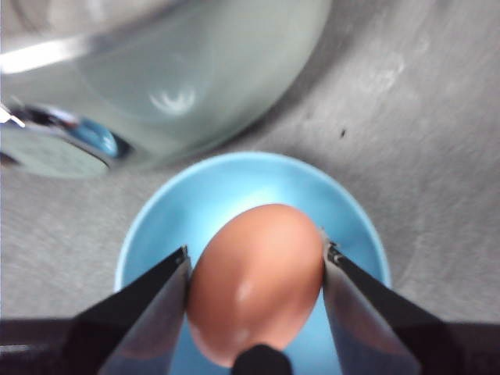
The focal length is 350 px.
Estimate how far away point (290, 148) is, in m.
0.223
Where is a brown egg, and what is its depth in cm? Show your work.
Position in the image: (258, 273)
Edge pixels: (200, 258), (309, 312)
Size in the image = sqrt((309 - 200)^2 + (312 - 258)^2) = 122 px
Real size ≈ 4.0 cm
Depth = focal length * real size / size in the image = 350 * 4.0 / 122 = 11.5 cm
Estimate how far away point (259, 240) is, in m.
0.113
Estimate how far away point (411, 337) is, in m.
0.074
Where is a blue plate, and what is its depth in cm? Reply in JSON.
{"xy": [221, 187], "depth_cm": 18.5}
